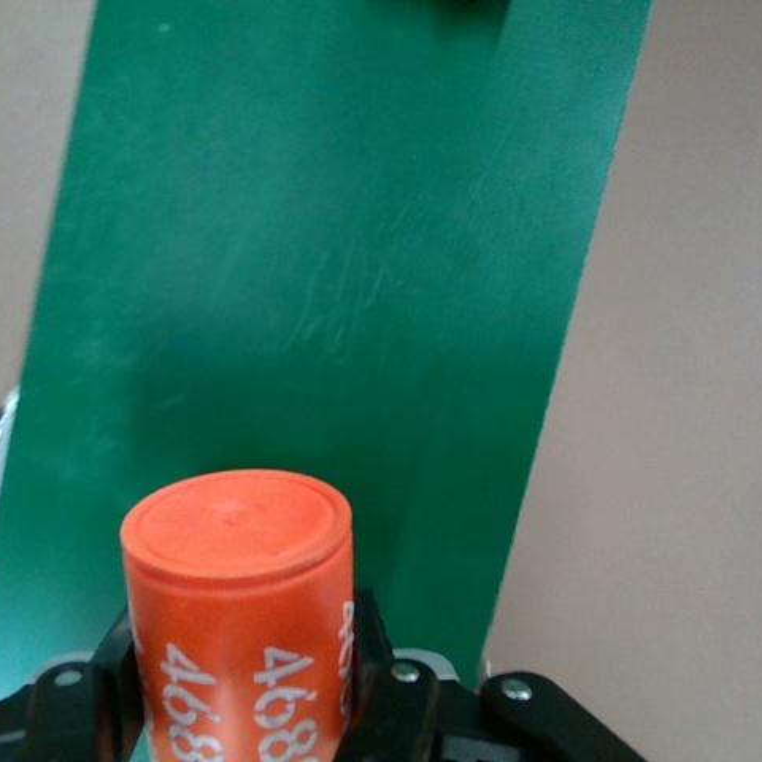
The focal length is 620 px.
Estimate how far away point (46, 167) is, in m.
0.23
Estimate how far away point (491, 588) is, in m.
0.18
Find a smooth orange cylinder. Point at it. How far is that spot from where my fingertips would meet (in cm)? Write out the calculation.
Where the fingertips would meet: pixel (255, 620), depth: about 16.4 cm
Smooth orange cylinder: pixel (238, 611), depth: about 10.3 cm
Ahead = object depth - fingertip depth = 10.3 - 16.4 = -6.1 cm
Right of the fingertips: about 0.1 cm
Down from the fingertips: about -2.5 cm
Straight-line distance = sqrt(ahead^2 + right^2 + down^2) = sqrt((-6.1)^2 + 0.1^2 + (-2.5)^2) = 6.6 cm
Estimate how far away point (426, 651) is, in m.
0.17
